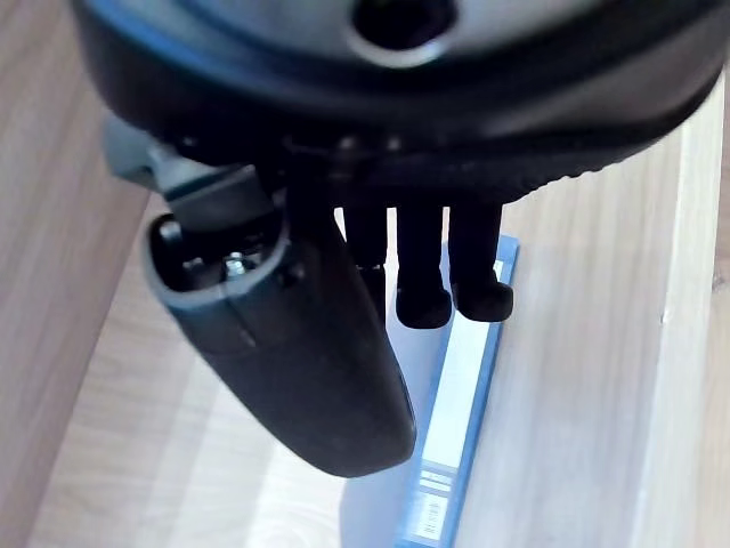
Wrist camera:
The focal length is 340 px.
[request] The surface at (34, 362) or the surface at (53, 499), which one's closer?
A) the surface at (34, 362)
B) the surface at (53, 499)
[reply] A
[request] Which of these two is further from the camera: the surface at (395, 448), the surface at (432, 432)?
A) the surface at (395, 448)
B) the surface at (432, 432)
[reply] B
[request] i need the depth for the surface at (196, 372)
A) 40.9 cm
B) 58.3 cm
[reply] A
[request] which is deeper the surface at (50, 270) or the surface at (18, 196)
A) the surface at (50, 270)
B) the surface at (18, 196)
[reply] A
